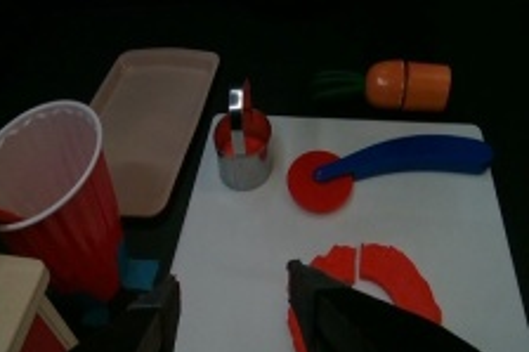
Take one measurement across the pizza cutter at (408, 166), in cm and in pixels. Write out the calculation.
Actual size ≈ 17.9 cm
Edges: (288, 186), (491, 154)
Apparent size = √((491 − 288)² + (186 − 154)²) = 206 px
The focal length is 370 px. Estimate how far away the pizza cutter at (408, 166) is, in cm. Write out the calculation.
Depth = focal length × actual size ÷ apparent size = 370 × 17.9 ÷ 206 = 32.2 cm
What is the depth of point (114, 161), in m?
0.414
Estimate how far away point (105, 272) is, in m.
0.299
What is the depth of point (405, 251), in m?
0.303
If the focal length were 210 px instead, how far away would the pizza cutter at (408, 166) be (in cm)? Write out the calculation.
Depth = focal length × actual size ÷ apparent size = 210 × 17.9 ÷ 206 = 18.2 cm
